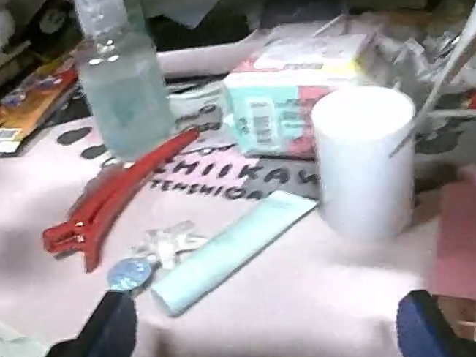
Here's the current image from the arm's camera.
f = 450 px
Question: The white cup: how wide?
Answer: 3.8 centimeters wide.

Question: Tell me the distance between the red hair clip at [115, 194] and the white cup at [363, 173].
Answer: The distance is about 12.6 centimeters.

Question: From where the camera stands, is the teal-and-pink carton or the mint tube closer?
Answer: The mint tube is nearer the lens.

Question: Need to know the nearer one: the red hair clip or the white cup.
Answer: The white cup is nearer.

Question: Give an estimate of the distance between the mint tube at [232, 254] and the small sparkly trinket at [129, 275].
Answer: Just about 4.4 centimeters.

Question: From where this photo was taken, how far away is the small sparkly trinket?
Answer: I'd estimate 17.7 centimeters.

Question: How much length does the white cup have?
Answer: 6.5 centimeters.

